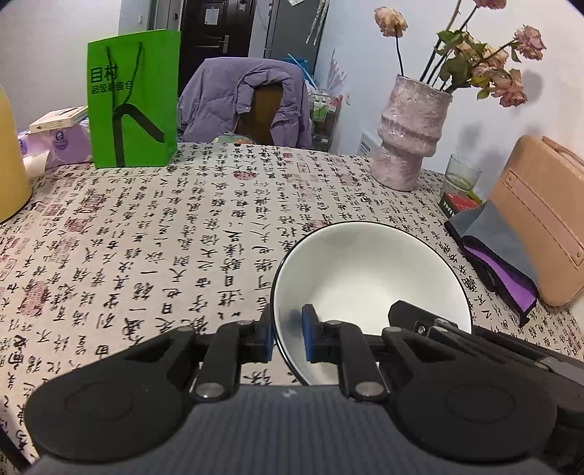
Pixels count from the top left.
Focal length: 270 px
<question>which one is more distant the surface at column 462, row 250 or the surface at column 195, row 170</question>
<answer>the surface at column 195, row 170</answer>
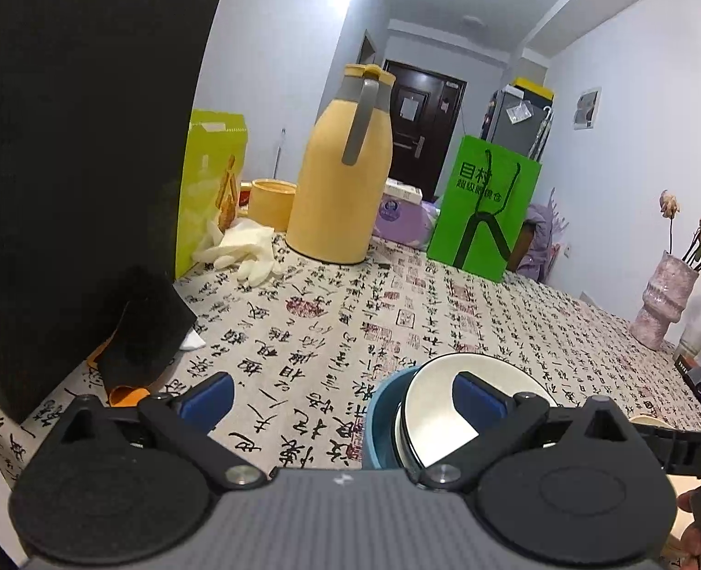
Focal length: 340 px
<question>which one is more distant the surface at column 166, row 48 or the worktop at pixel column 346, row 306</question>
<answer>the worktop at pixel column 346, row 306</answer>
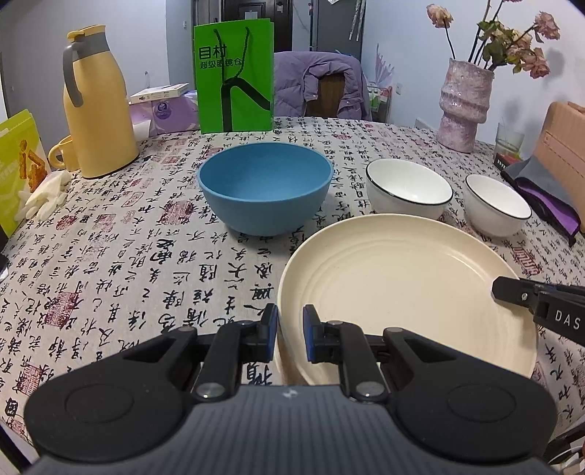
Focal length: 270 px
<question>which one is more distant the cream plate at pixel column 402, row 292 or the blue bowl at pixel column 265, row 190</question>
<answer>the blue bowl</answer>
